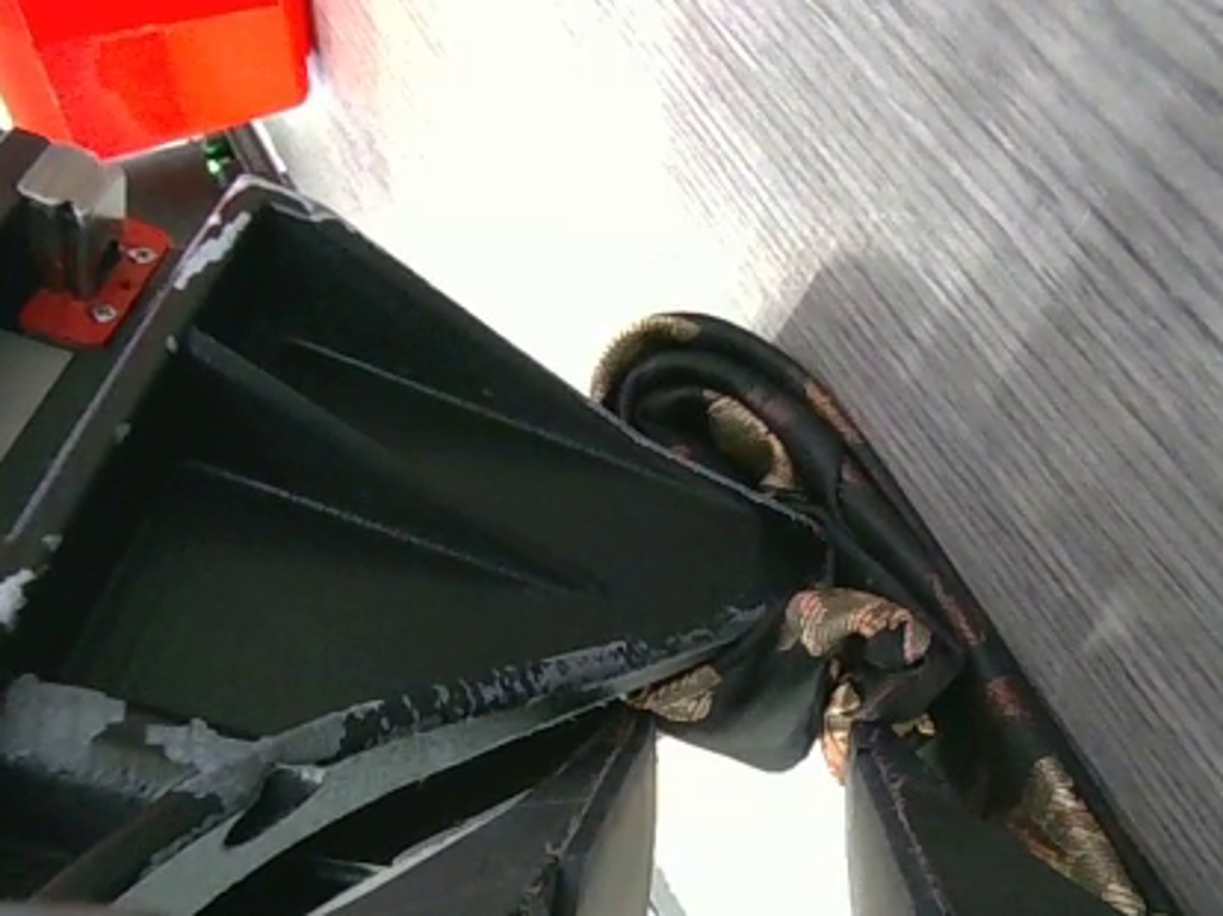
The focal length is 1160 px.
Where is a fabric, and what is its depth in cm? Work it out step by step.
Location: (884, 651)
Opposite edges: (725, 752), (965, 591)
Size in the image = √((965 - 725)² + (752 - 591)²) = 289 px
True size ≈ 3.7 cm
Depth = focal length · true size / size in the image = 1160 · 3.7 / 289 = 14.9 cm
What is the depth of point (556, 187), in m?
0.206
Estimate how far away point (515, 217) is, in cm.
22.9
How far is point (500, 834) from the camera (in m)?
0.101
